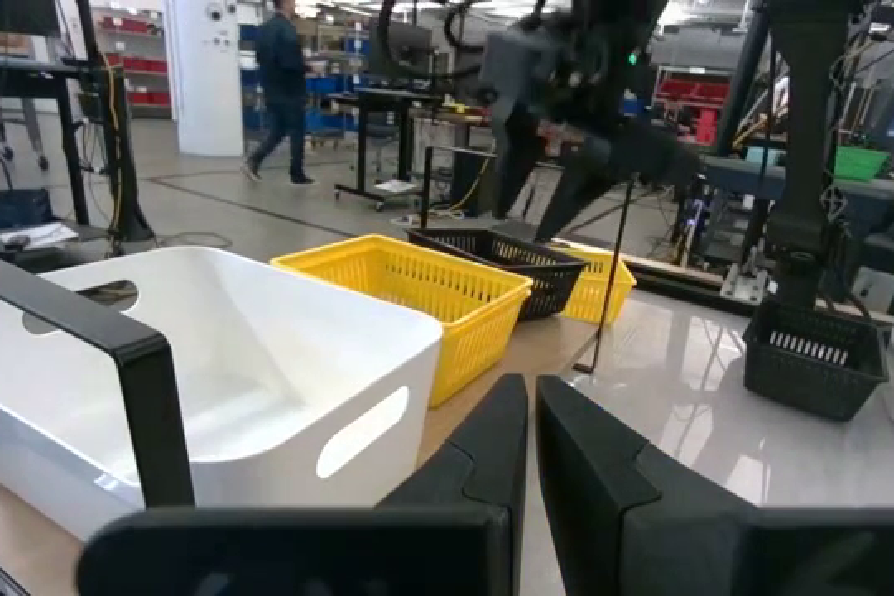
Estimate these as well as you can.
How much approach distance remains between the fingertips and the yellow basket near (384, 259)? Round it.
41 cm.
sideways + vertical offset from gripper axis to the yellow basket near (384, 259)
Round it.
Left 11 cm and down 8 cm.
